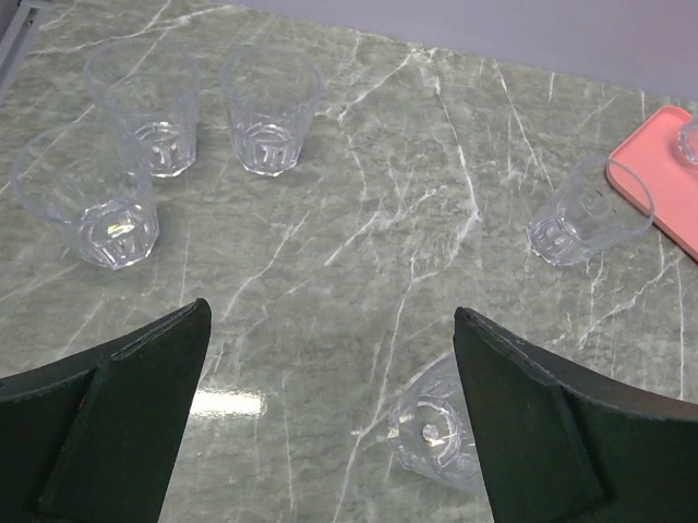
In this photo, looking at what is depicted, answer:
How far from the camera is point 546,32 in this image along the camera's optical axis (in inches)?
21.67

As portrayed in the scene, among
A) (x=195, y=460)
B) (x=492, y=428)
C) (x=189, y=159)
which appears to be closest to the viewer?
(x=492, y=428)

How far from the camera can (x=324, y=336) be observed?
36.3 centimetres

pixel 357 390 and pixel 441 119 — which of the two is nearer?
pixel 357 390

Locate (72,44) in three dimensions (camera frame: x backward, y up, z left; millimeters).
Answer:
(-439, 229, 286)

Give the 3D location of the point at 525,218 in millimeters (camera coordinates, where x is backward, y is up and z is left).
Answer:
(-468, 50, -195)

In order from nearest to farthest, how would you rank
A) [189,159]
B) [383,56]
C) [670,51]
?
[189,159], [383,56], [670,51]

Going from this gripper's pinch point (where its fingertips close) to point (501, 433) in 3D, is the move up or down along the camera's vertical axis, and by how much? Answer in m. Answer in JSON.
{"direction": "down", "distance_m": 0.023}

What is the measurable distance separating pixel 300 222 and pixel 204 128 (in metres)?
0.144

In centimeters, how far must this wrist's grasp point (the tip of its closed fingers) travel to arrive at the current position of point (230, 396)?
21.3

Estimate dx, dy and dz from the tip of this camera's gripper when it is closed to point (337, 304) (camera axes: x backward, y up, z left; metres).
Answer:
(-0.228, -0.018, 0.003)

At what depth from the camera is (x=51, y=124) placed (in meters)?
0.393

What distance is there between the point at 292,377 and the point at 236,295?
3.30 inches

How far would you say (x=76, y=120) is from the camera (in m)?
0.400

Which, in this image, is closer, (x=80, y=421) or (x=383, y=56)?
(x=80, y=421)

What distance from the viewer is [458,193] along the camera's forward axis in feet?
1.518

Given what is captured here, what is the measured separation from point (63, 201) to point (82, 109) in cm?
10.7

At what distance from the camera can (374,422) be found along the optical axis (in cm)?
34.1

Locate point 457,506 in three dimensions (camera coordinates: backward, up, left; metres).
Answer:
(-0.327, -0.187, -0.085)

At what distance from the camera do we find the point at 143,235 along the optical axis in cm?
34.7

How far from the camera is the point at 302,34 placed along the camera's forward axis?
20.44 inches

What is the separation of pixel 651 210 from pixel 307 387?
0.417m

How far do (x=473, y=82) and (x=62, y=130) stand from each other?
0.468 meters

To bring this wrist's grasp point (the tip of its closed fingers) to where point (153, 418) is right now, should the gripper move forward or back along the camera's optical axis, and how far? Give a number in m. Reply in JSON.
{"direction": "back", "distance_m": 0.041}

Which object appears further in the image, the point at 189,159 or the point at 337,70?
the point at 337,70

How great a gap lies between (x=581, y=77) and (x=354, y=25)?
1.101 ft

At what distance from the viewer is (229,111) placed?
379 mm
